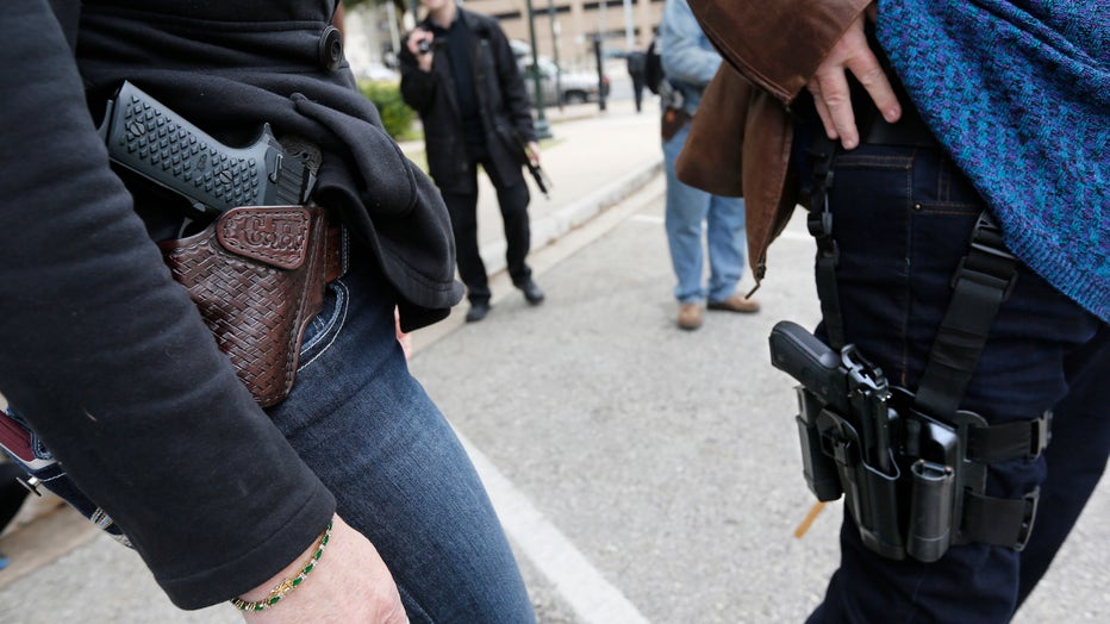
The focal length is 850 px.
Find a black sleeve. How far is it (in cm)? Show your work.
Position in the image: (512, 85)
Endpoints: (493, 23), (529, 139)
Size in pixels = sqrt((529 - 493)^2 + (139 - 23)^2) = 121 px
Physical size ≈ 62.8 cm
Distance from the camera = focal length * physical size / size in pixels = 850 * 62.8 / 121 = 441.2 cm
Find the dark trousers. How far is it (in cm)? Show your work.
Position in the image: (510, 220)
Endpoints: (486, 300), (487, 155)
Size in pixels = sqrt((487 - 486)^2 + (300 - 155)^2) = 145 px
Physical size ≈ 76.4 cm
Distance from the camera = focal length * physical size / size in pixels = 850 * 76.4 / 145 = 447.9 cm
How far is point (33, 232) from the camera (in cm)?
76.3
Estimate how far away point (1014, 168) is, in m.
1.20
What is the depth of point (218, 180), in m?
0.97
